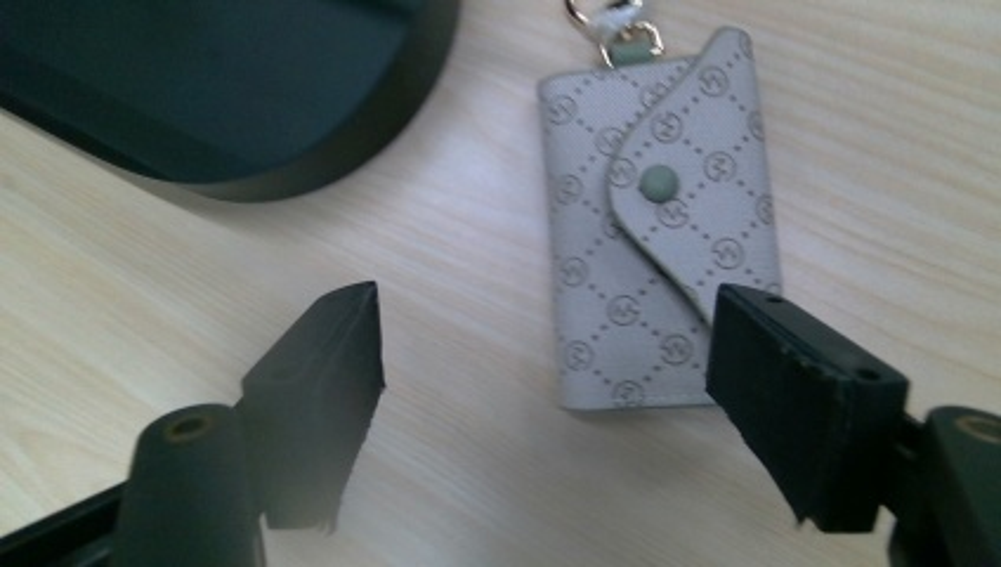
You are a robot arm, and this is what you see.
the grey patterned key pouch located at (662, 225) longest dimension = 0.098 meters
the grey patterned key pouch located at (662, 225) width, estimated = 0.060 meters
